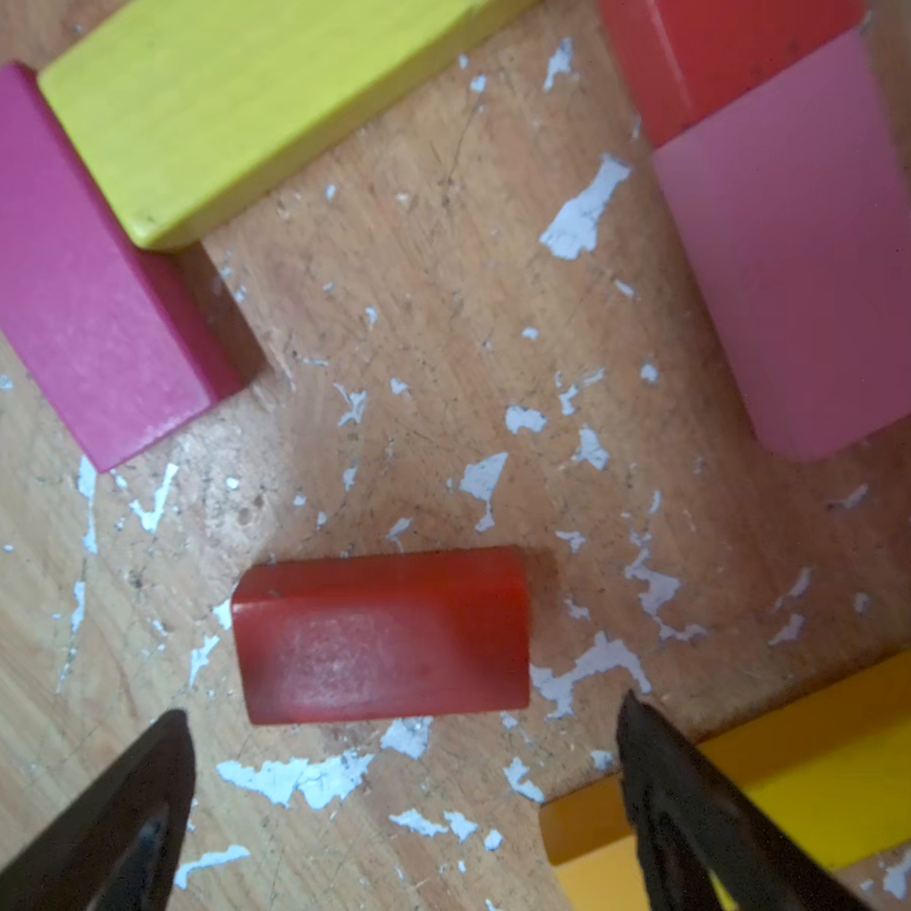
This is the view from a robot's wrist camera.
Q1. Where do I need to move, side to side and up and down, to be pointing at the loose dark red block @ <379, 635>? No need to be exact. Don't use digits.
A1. One centimetre to the left / one centimetre up.

